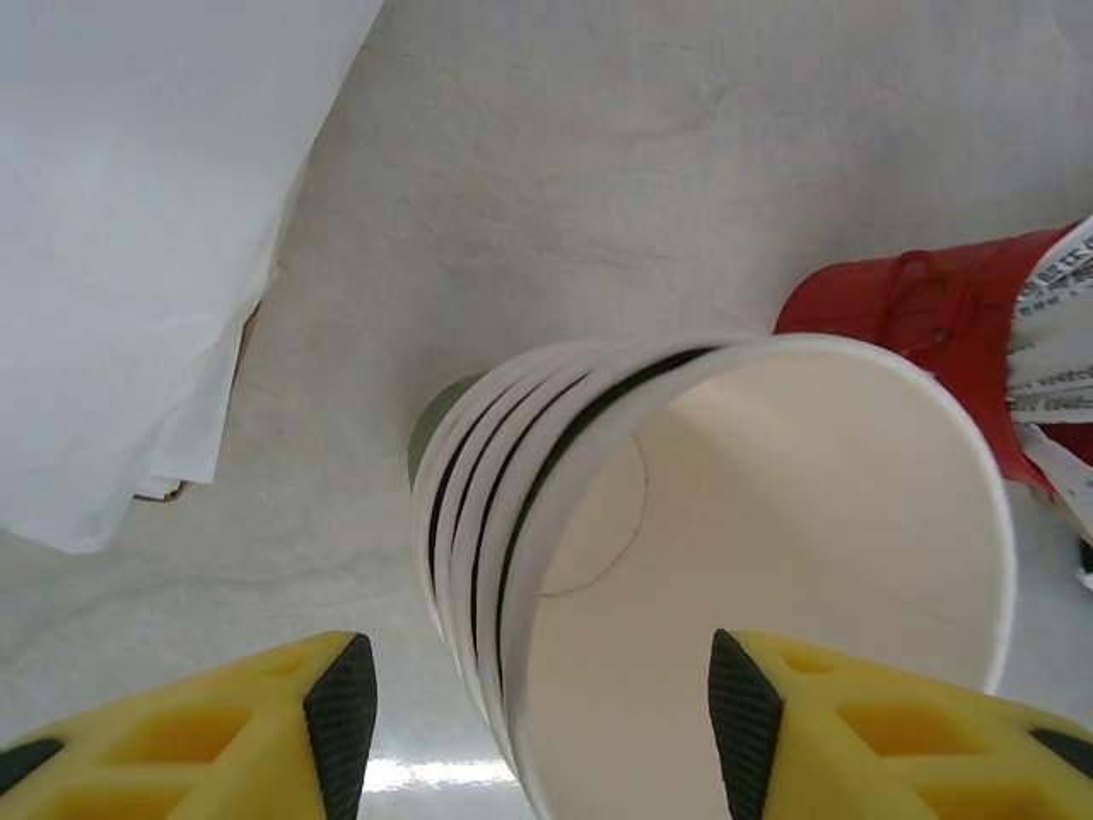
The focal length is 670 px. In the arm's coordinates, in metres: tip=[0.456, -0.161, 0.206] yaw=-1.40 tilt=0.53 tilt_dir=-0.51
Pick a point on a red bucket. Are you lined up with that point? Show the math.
Red bucket: pixel (931, 306)
Spot straight below the gripper: (541, 664)
Gap right in the image ~ 0.179 m
Gap up in the image ~ 0.063 m
Image right, in the arm's axes = (cos(yaw), sin(yaw)) = (cos(-1.40), sin(-1.40)) = (0.170, -0.985)
Image up, in the arm's axes = (-sin(yaw), cos(yaw)) = (0.985, 0.170)
Move = gap right * image right + gap up * image up = 0.179 * (0.170, -0.985) + 0.063 * (0.985, 0.170) = (0.092, -0.166) m
New position = tip + move = (0.456, -0.161) + (0.092, -0.166) = (0.548, -0.327) m
Length of the move = sqrt(0.092**2 + (-0.166)**2) = 0.190 m
Lined up (within 0.02 m)? 0.190 >= 0.02, so no
